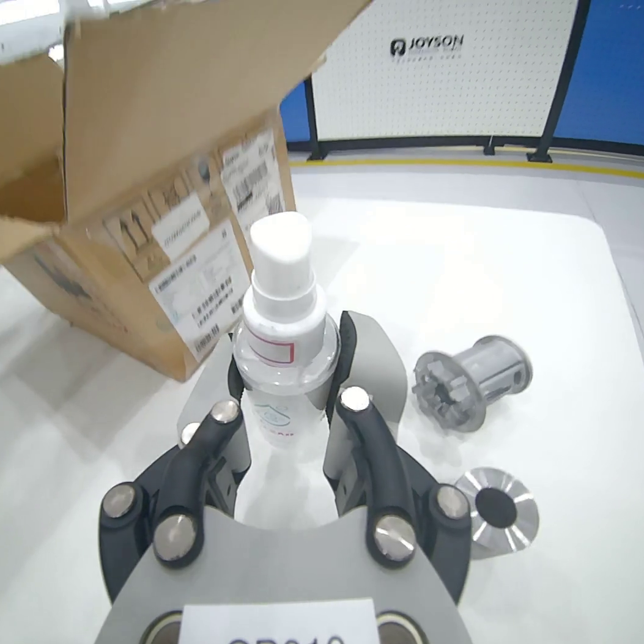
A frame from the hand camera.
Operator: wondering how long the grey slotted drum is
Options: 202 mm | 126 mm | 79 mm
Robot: 79 mm
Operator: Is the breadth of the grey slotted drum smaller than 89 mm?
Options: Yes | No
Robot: Yes
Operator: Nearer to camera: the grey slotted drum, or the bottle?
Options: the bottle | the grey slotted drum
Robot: the bottle
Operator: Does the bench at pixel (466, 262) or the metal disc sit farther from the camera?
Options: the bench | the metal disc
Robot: the bench
